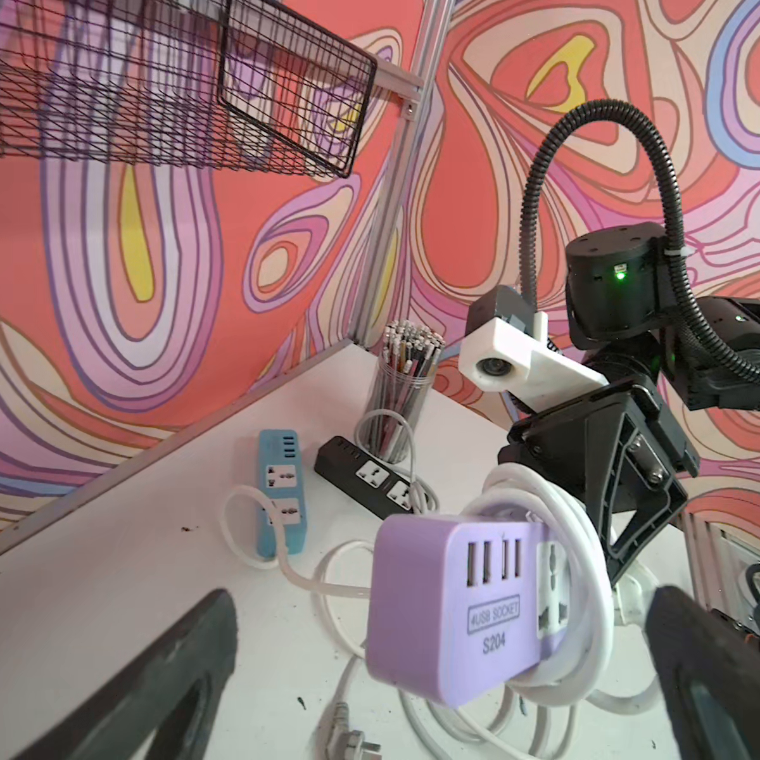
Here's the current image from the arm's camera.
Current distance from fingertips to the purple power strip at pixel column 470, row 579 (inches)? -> About 2 inches
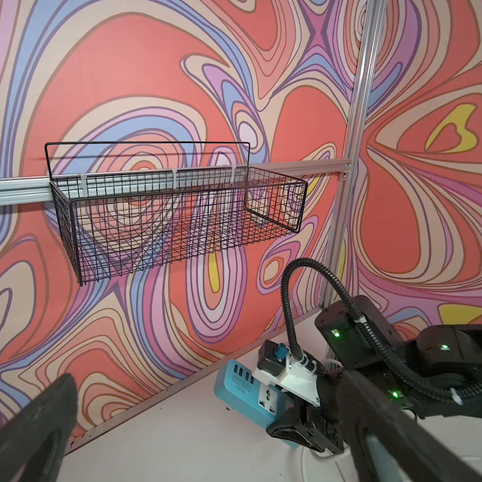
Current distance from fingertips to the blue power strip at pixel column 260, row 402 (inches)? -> About 14 inches
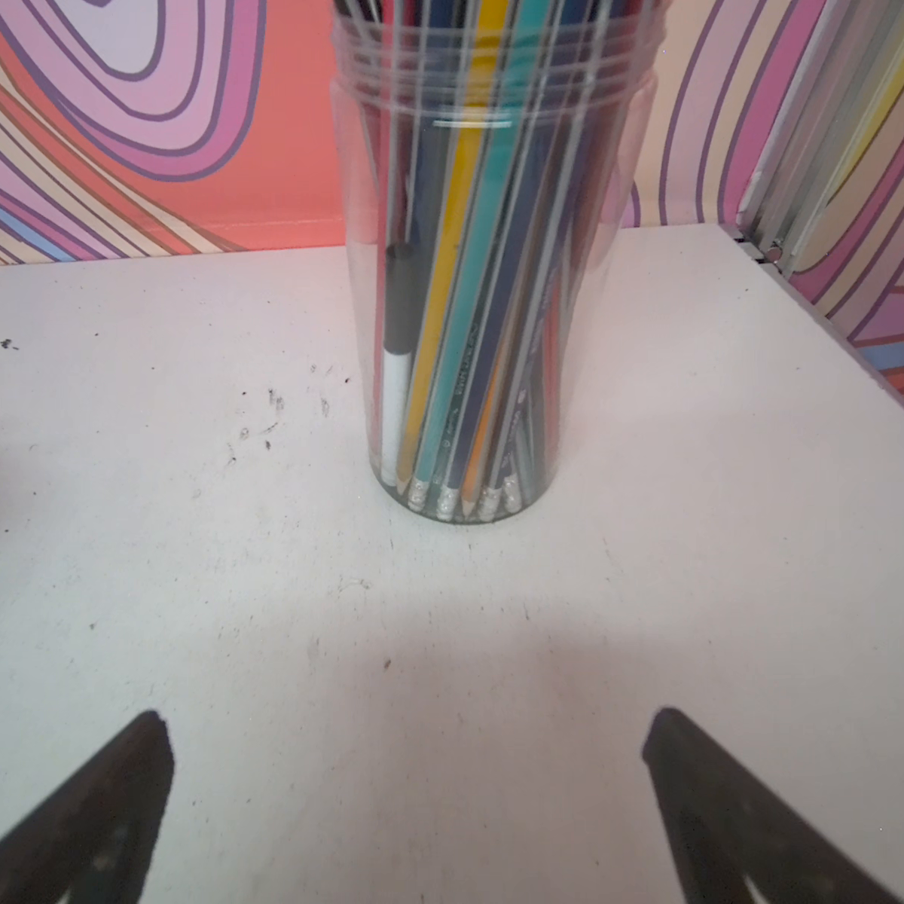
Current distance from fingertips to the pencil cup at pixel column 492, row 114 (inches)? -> About 5 inches
